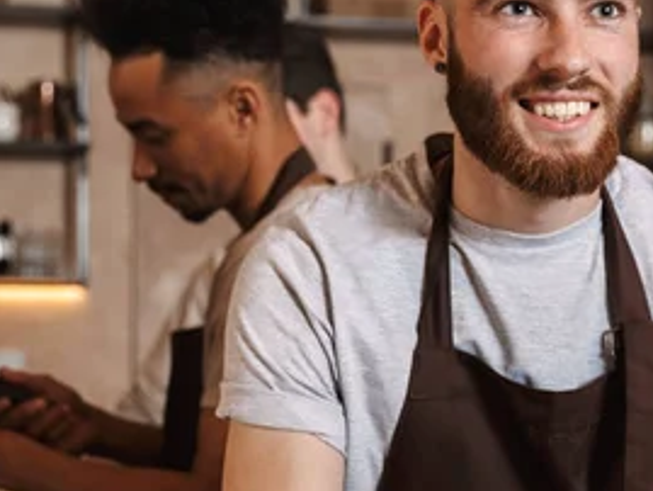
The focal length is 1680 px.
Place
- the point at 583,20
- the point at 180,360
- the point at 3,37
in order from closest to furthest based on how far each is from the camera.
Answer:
the point at 583,20 < the point at 180,360 < the point at 3,37

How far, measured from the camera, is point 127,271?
18.6 feet

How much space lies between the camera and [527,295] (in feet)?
5.37

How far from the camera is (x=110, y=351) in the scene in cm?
562

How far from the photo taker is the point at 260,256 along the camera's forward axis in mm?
1637

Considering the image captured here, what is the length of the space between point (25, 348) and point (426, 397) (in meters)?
4.15

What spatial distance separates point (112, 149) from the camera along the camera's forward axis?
18.5 feet

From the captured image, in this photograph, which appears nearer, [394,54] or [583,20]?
[583,20]

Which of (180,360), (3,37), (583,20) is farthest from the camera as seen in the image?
(3,37)

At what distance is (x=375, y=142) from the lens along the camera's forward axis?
5792 millimetres

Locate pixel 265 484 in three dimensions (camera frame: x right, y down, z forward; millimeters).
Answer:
(-55, 215, 1505)

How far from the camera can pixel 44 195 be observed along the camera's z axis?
5609 mm

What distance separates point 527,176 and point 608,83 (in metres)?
0.11

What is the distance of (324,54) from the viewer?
122 inches

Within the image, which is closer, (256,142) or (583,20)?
(583,20)

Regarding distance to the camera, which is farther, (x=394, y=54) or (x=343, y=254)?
(x=394, y=54)

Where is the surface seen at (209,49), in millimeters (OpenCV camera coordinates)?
(-174, -292, 2531)

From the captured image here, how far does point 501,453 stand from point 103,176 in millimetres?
4140

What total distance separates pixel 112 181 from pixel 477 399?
4131 mm

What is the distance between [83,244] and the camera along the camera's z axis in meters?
5.54

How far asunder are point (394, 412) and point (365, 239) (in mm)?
175

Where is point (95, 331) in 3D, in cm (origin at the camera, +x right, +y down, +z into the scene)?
(-77, 29, 562)

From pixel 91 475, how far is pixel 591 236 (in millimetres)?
893
